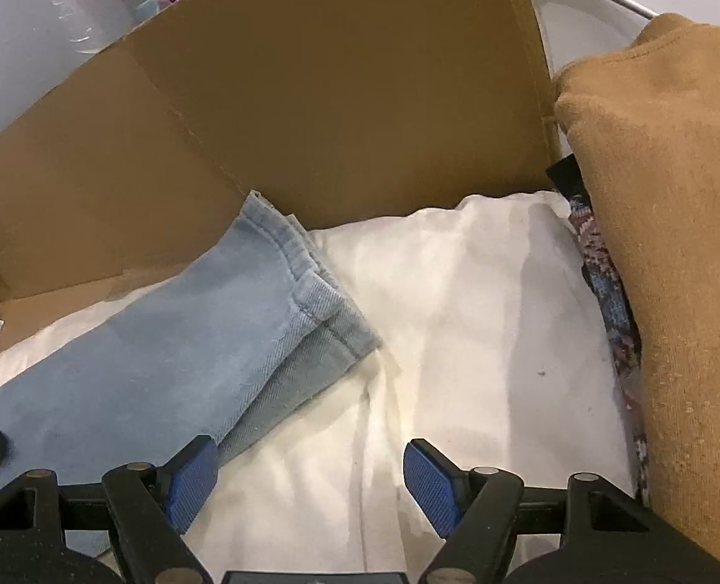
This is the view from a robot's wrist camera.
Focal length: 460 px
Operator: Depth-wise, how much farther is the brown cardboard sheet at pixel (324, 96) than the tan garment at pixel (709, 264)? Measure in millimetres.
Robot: 181 mm
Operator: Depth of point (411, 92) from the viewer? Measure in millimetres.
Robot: 247 mm
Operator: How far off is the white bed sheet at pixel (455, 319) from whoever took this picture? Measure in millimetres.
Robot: 228 mm
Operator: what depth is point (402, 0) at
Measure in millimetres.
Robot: 202 mm
